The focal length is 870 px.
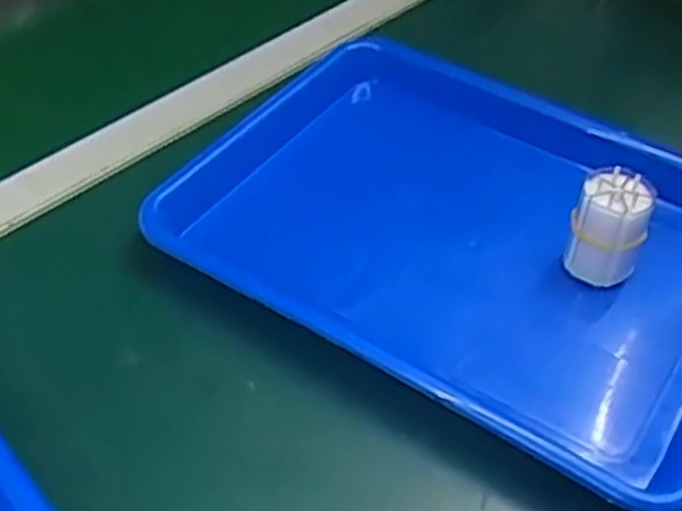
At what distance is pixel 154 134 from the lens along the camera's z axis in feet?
1.93

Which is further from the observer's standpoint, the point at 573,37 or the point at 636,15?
the point at 573,37

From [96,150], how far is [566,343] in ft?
1.05

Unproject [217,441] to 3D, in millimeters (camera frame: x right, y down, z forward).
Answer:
(-63, 95, 445)

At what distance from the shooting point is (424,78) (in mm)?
612

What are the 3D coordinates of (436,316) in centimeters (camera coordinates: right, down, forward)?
(5.6, 3.6, 51.0)

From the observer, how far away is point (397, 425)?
0.44m

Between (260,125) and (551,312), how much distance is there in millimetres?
246

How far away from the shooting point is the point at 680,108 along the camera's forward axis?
852mm

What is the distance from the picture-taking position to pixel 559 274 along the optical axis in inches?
20.04

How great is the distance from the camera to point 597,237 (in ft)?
1.56

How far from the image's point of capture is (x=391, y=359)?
1.418ft

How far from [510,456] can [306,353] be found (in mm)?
119

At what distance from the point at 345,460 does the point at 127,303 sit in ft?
0.52

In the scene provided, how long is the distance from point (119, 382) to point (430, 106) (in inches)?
11.32

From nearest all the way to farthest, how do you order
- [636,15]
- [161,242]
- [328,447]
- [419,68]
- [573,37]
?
[328,447] → [161,242] → [419,68] → [636,15] → [573,37]

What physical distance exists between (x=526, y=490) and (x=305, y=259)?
0.641ft

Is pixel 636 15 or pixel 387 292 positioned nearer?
pixel 387 292

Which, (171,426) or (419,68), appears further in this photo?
(419,68)

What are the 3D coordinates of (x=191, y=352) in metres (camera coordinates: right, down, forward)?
(-0.081, 0.052, 0.472)

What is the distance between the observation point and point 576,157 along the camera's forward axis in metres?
0.58

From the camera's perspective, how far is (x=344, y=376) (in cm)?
45.7

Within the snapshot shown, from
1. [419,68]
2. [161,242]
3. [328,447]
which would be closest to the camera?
[328,447]
